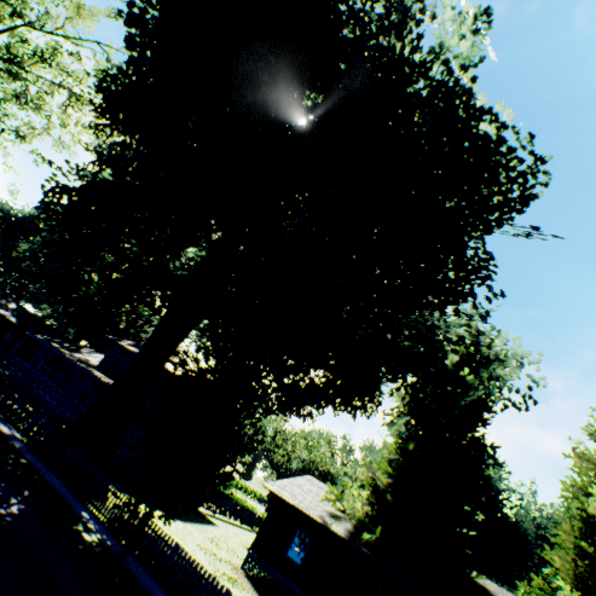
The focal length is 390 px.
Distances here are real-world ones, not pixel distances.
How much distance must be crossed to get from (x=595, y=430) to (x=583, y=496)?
520cm

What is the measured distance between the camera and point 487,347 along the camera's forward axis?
844 inches

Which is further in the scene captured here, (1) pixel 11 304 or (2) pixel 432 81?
(1) pixel 11 304

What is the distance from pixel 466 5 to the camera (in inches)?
635

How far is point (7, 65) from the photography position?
23.7 meters

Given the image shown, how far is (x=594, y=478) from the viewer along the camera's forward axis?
3023 cm

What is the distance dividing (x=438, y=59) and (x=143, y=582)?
22147mm

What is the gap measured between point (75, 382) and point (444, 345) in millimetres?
33371

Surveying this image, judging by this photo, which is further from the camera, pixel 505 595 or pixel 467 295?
pixel 505 595

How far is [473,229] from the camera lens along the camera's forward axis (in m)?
16.8

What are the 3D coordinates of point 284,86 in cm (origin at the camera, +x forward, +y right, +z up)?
(1560, -61, 846)

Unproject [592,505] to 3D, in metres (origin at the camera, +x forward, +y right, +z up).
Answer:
(28.35, 19.98, -14.25)

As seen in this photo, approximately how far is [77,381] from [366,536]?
98.7 ft

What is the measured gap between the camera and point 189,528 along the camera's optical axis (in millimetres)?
23097

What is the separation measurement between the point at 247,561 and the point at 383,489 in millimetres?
9217

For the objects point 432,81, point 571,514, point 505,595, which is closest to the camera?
point 432,81

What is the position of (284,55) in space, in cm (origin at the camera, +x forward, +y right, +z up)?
(1509, -59, 938)

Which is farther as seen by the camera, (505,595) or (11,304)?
(11,304)

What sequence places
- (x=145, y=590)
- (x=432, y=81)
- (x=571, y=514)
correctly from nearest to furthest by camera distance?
(x=145, y=590), (x=432, y=81), (x=571, y=514)

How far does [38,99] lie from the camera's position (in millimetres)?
27081

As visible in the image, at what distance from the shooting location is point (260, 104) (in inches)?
634

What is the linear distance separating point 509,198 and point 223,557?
23.1 metres

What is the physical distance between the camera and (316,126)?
1617 cm
